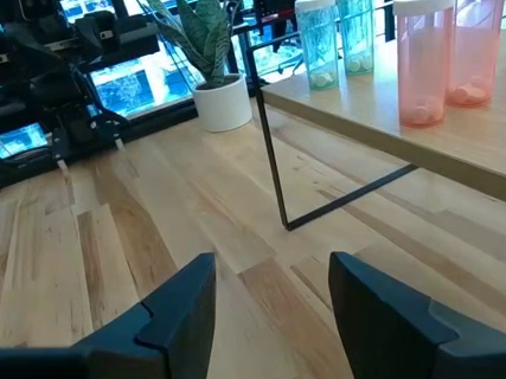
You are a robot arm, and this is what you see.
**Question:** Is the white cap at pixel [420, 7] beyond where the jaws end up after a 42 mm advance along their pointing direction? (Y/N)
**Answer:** Y

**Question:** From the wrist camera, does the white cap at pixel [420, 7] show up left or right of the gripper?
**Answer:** To bring the tool in line with the white cap at pixel [420, 7], nudge it right.

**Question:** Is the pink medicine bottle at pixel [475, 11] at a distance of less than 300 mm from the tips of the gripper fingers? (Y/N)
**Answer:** Y

